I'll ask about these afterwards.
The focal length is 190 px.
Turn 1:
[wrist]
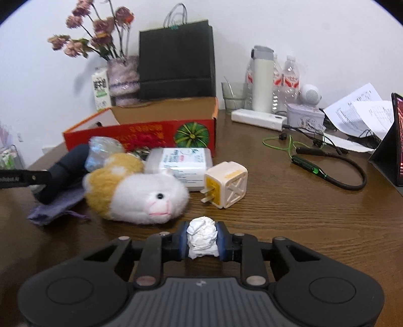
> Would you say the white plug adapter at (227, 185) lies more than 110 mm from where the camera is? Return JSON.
{"value": true}
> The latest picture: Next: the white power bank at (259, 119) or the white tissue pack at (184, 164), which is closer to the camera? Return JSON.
{"value": "white tissue pack"}
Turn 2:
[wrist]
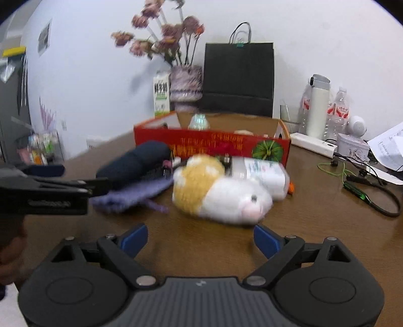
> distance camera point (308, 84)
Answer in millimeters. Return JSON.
{"value_mm": 540}
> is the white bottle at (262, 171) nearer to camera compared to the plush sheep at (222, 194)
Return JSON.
{"value": false}
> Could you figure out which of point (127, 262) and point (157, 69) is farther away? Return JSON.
{"value": "point (157, 69)"}
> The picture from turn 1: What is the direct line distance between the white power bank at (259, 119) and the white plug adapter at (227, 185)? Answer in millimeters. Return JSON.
{"value_mm": 328}
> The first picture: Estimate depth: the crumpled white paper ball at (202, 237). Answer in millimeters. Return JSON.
{"value_mm": 121}
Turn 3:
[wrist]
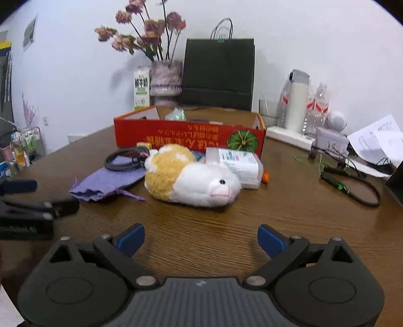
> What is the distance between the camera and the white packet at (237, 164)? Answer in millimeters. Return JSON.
{"value_mm": 253}
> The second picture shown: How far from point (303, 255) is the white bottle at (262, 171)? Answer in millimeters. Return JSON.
{"value_mm": 178}
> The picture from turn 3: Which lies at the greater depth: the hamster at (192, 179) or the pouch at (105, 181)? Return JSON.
{"value": "pouch"}
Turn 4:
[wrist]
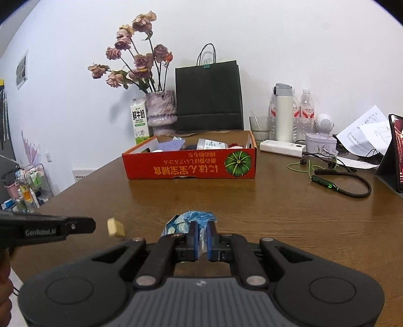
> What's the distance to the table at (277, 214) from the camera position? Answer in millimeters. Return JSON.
{"value_mm": 278}
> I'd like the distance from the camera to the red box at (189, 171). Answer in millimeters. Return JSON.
{"value_mm": 424}
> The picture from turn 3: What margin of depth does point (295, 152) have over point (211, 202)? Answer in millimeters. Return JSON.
{"value_mm": 233}
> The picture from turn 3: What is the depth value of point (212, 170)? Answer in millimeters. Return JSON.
{"value_mm": 213}
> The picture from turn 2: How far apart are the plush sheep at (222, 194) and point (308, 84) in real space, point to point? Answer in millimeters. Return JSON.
{"value_mm": 623}
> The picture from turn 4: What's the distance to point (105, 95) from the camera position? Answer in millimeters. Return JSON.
{"value_mm": 866}
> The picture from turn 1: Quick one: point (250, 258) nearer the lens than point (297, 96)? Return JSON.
{"value": true}
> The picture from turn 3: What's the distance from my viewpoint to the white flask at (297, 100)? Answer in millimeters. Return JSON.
{"value_mm": 488}
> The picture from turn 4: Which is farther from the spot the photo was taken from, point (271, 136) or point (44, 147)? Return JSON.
{"value": "point (44, 147)"}
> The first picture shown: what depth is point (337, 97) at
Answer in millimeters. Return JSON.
{"value_mm": 518}
